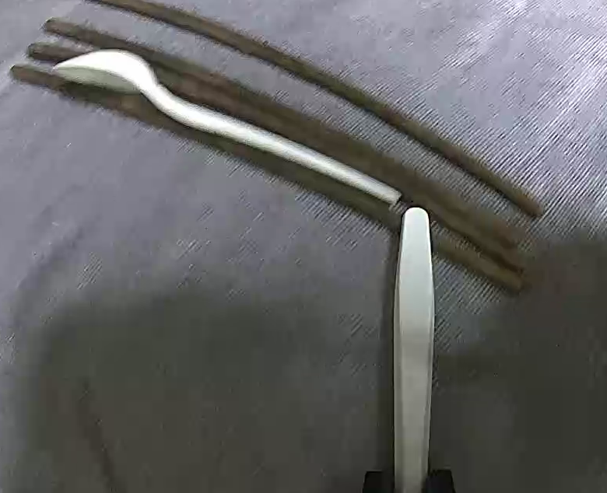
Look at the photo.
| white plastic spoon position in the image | (415, 373) |
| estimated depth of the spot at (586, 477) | 3.7 inches. |
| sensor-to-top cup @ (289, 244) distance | No top cup in view. |
